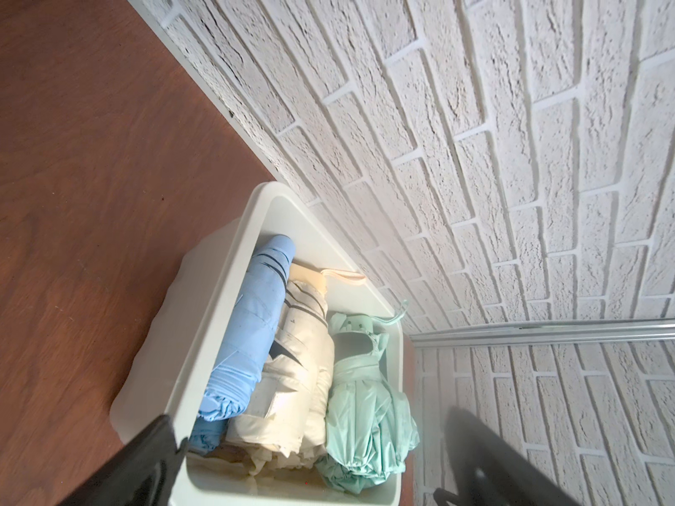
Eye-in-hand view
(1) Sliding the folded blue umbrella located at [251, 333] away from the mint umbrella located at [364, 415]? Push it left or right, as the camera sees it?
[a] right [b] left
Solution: [b]
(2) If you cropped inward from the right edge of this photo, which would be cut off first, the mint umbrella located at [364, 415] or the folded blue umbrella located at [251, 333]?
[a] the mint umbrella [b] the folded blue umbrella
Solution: [a]
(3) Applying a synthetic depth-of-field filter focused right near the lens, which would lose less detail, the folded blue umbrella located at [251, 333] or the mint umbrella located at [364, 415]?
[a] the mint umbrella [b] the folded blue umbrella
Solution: [b]
